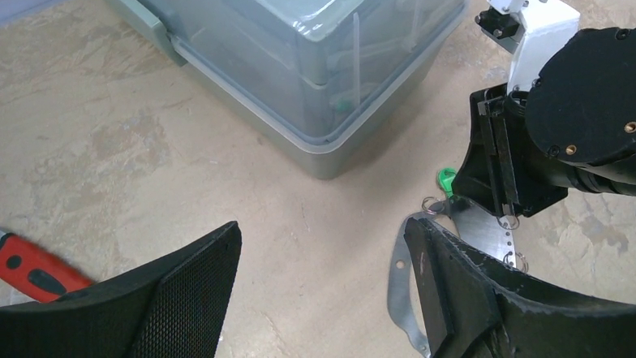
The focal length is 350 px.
the red stick-shaped gadget at x=34, y=270 lateral offset: 27.9 centimetres to the left.
